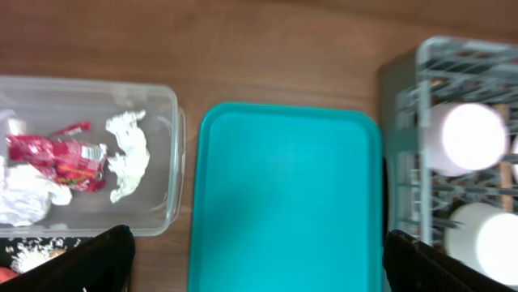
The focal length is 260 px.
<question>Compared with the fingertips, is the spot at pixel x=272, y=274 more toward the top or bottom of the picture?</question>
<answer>Bottom.</answer>
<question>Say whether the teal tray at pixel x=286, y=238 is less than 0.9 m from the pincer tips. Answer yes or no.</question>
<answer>Yes.</answer>
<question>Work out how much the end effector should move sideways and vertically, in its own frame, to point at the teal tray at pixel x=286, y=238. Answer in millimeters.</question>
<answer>44 mm right, 249 mm down.</answer>
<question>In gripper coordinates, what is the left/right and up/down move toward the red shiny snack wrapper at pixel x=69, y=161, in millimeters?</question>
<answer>281 mm left, 115 mm down.</answer>
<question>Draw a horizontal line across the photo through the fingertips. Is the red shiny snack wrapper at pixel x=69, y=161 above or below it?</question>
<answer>Above.</answer>
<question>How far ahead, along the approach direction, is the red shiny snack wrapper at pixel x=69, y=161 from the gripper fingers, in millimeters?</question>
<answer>263 mm.</answer>
